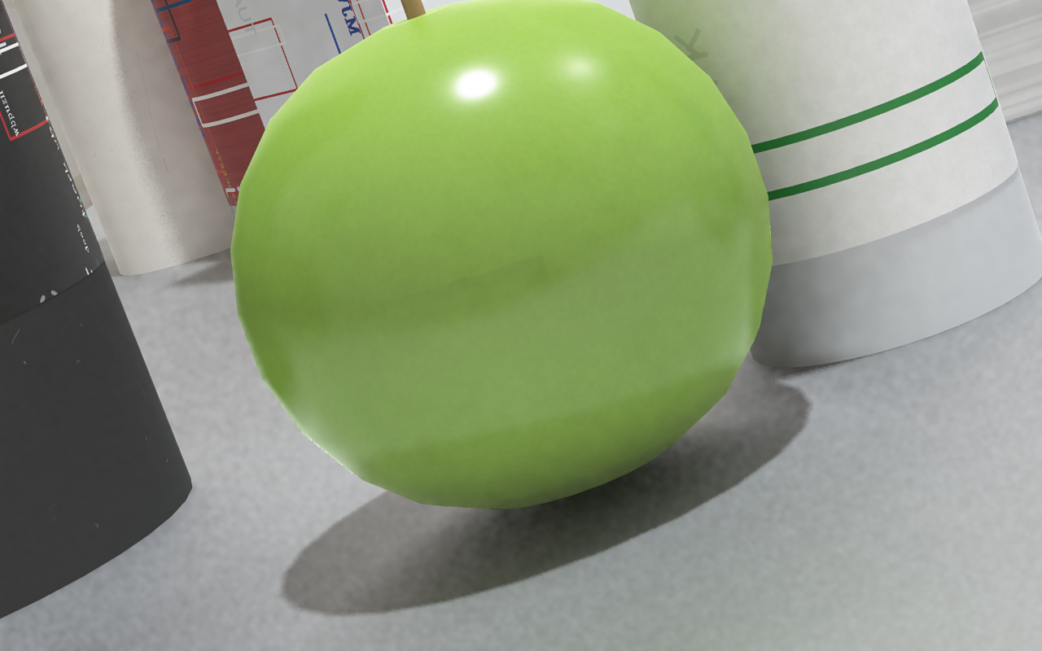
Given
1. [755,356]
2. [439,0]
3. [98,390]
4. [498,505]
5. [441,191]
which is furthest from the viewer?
[439,0]

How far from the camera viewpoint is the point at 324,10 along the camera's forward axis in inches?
20.88

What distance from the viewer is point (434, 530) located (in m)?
0.320

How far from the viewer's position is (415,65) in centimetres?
29.0

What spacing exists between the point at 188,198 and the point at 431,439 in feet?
1.326

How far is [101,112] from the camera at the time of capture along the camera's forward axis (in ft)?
2.242

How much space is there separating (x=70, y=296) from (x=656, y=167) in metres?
0.122

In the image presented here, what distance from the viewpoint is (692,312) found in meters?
0.289

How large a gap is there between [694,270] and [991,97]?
6.9 cm

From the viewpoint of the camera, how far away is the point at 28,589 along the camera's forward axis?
359 mm

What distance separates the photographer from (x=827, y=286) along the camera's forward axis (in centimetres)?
32.8

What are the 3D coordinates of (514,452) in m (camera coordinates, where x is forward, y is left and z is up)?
(0.290, 0.001, -0.015)

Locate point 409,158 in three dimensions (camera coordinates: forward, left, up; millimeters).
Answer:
(283, 13, 20)

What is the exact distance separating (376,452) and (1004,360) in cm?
7.9

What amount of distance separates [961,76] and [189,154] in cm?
38.4

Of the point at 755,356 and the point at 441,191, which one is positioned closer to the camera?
the point at 441,191

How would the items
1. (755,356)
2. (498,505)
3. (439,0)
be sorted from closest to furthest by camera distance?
(498,505) < (755,356) < (439,0)

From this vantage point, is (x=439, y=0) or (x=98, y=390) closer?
(x=98, y=390)

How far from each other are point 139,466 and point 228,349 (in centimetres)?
14.1

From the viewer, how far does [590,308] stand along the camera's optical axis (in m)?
0.282

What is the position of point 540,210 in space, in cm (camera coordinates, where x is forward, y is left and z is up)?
(28.0, -0.2, 1.3)

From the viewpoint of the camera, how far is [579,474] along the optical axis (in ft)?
0.973
